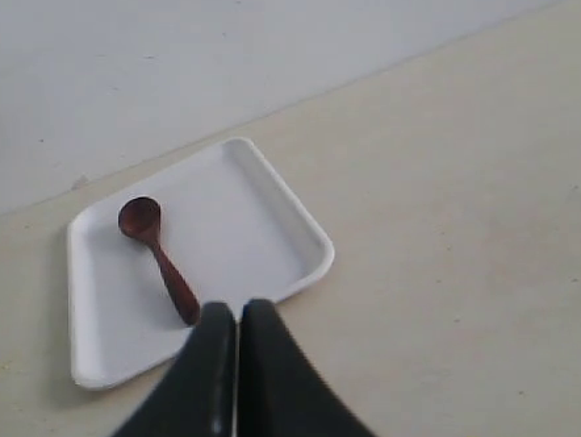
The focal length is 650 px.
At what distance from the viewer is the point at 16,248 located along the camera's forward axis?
631mm

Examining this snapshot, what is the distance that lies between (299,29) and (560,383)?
41.9 centimetres

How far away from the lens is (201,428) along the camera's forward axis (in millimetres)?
77

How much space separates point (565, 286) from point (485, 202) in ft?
0.31

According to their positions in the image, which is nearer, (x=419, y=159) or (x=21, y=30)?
(x=419, y=159)

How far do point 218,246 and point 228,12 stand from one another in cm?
24.1

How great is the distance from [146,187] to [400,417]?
37.1cm

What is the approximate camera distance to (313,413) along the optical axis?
0.08 m

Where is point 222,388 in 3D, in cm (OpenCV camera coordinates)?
(-0.9, 2.2, 8.7)

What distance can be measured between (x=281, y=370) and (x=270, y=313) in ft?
0.06

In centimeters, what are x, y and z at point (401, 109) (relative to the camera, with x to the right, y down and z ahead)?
(10.1, -9.9, 59.7)

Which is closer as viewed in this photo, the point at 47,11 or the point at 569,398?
the point at 569,398

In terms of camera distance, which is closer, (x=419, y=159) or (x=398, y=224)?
(x=398, y=224)

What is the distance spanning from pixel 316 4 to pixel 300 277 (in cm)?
29.9

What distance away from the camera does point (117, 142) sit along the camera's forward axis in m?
0.68

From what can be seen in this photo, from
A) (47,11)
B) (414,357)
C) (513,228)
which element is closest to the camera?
(414,357)

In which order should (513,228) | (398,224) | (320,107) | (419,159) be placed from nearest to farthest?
(513,228), (398,224), (419,159), (320,107)

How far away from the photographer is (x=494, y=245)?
1.376 ft

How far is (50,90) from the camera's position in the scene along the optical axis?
633 mm

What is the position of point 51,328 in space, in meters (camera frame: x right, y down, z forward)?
(-0.186, 0.086, 0.502)

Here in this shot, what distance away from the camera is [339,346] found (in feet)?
1.29

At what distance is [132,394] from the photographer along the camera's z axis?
1.367 feet

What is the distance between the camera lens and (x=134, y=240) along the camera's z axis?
56.5 centimetres
